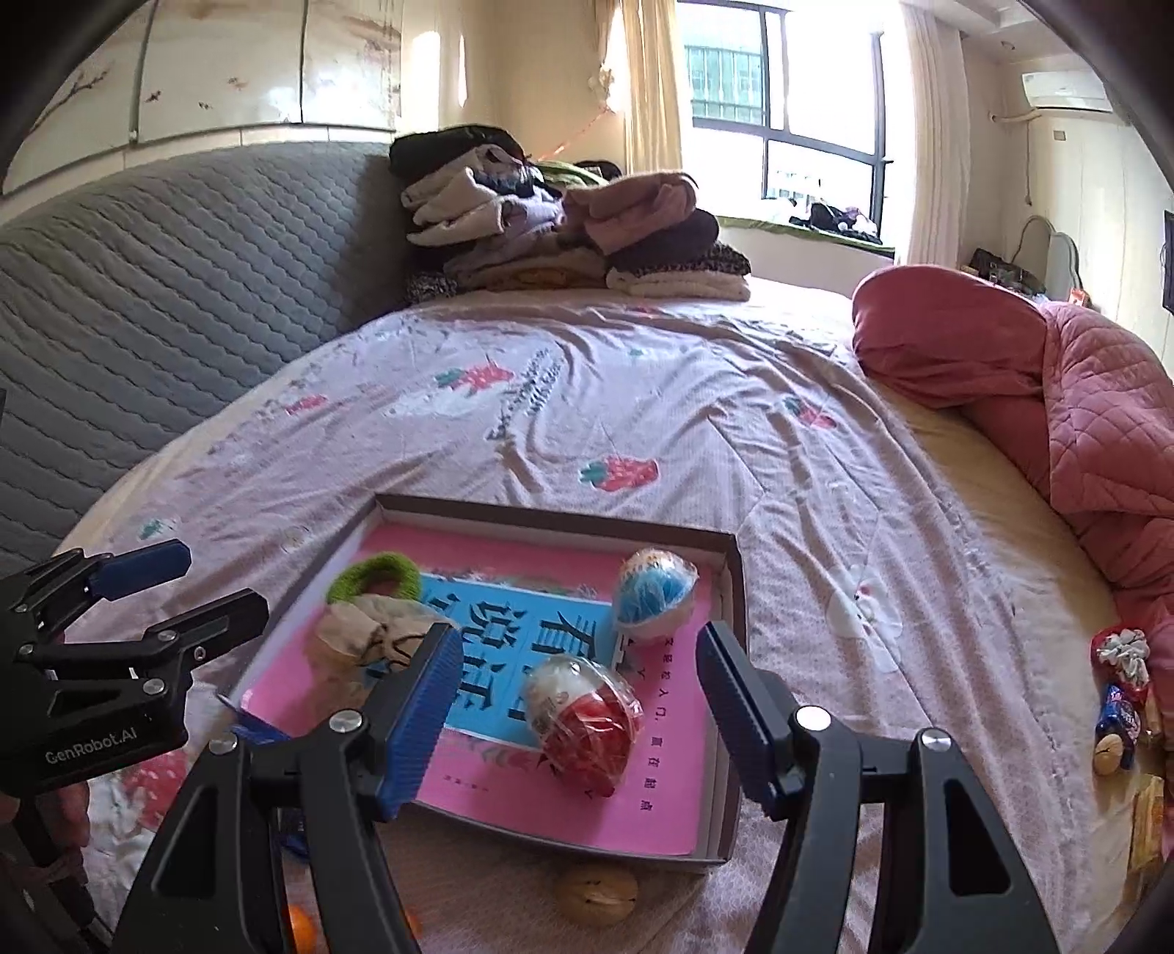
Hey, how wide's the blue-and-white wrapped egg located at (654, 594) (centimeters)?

About 4.5 cm.

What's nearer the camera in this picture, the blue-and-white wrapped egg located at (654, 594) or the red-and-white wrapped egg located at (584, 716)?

The red-and-white wrapped egg.

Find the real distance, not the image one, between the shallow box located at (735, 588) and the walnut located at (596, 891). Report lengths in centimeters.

About 20.4 cm.

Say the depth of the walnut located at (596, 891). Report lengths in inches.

About 5.5 in.

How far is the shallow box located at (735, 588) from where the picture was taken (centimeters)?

About 28.4 cm.

